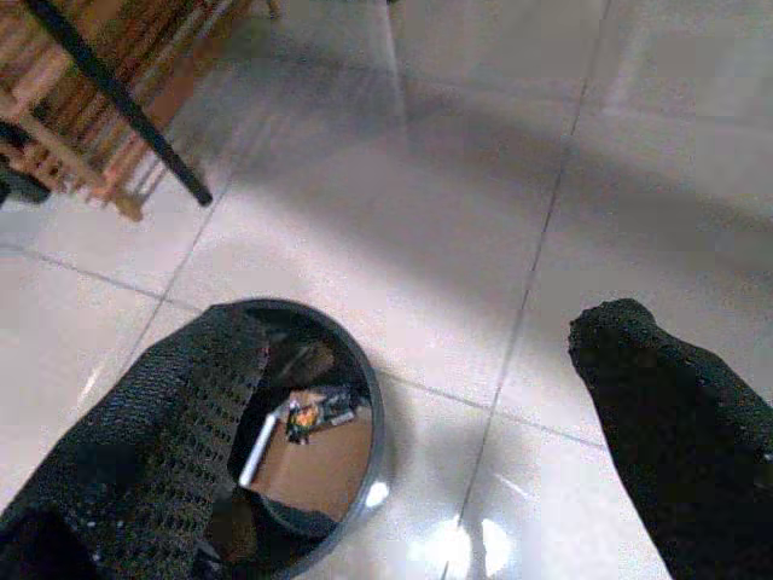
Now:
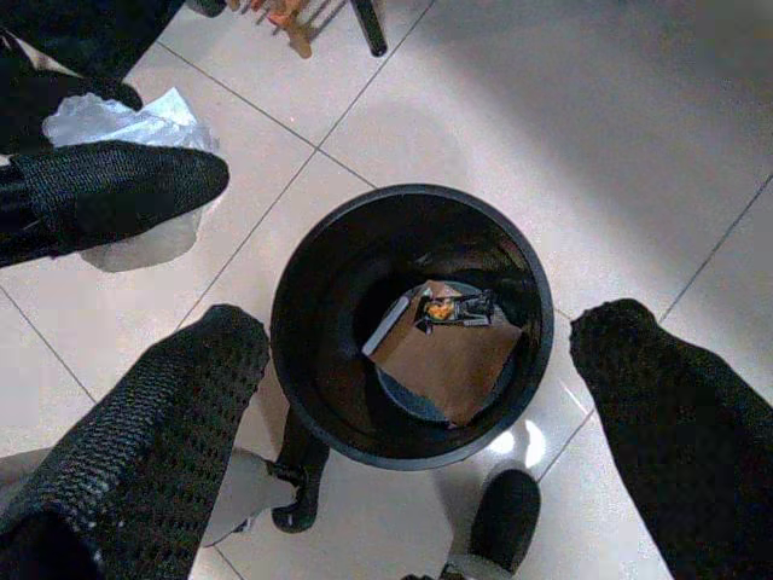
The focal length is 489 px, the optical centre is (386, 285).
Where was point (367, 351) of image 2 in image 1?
[246, 481]
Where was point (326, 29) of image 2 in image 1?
[154, 193]
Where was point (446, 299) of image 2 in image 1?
[312, 405]
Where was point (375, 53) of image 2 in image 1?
[202, 204]
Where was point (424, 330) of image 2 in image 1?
[298, 442]
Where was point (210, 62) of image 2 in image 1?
[42, 244]
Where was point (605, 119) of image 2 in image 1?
[410, 214]
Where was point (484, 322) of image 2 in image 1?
[350, 416]
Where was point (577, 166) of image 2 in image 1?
[399, 256]
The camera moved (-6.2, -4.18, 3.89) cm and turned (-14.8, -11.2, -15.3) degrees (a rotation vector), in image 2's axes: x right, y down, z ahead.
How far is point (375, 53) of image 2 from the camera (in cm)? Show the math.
Match in image 1: (202, 204)
Lens distortion: small
Corrected for the turn = (202, 204) rotated by (14.8, 11.2, 15.3) degrees = (338, 38)
Parallax in x = 338 - 375 = -37 px
Pixels from centre = 338 - 386 = -48 px
Depth = (focal length * move right - pixels from centre * move ahead) / parallax = (489 * (-6.2) - (-48) * 3.89) / (-37) = (-3031.8 - (-186.72)) / (-37) = -2845.08 / (-37) = 76.9 cm
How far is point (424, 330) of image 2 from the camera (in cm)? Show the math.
Match in image 1: (298, 442)
Lens distortion: small
Corrected for the turn = (298, 442) rotated by (14.8, 11.2, 15.3) degrees = (376, 296)
Parallax in x = 376 - 424 = -48 px
Pixels from centre = 376 - 386 = -10 px
Depth = (focal length * move right - pixels from centre * move ahead) / parallax = (489 * (-6.2) - (-10) * 3.89) / (-48) = (-3031.8 - (-38.9)) / (-48) = -2992.9 / (-48) = 62.4 cm
